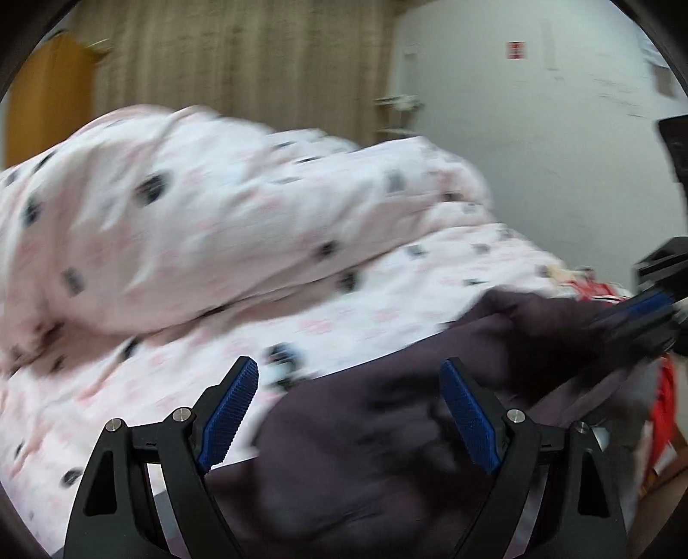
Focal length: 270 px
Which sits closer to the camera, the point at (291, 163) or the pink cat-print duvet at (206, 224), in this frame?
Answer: The pink cat-print duvet at (206, 224)
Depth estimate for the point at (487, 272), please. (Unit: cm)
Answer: 38.8 centimeters
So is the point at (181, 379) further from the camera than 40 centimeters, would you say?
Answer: No
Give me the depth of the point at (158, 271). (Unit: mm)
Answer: 197 millimeters
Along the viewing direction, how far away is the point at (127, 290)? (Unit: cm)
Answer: 19.5 centimeters
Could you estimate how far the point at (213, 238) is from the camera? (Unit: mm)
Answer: 205 millimeters
